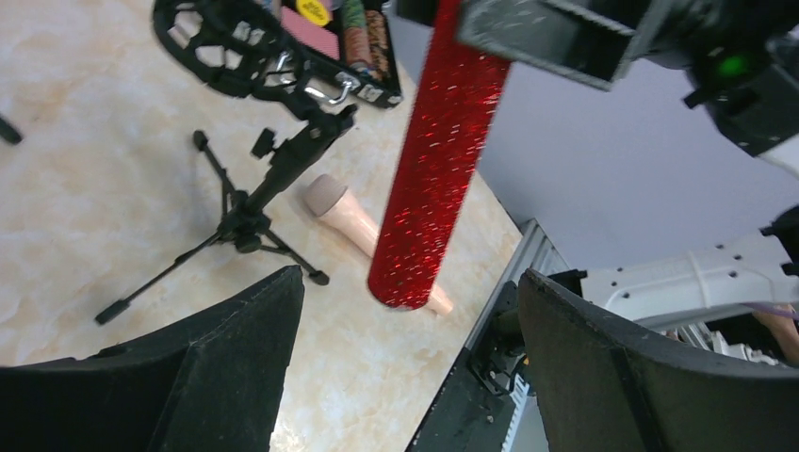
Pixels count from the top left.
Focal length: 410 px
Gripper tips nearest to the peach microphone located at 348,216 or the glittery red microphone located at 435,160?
the glittery red microphone
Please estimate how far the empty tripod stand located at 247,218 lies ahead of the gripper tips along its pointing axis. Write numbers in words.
five inches
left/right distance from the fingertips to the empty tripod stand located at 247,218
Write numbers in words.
left five inches
